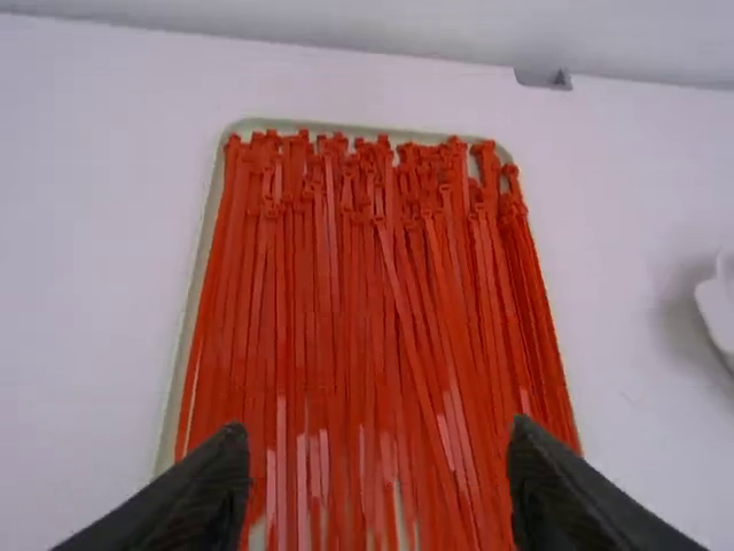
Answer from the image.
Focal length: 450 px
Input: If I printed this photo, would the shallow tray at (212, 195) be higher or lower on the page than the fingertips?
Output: higher
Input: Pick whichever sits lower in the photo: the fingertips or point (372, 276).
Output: the fingertips
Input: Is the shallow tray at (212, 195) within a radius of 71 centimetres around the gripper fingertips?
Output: yes
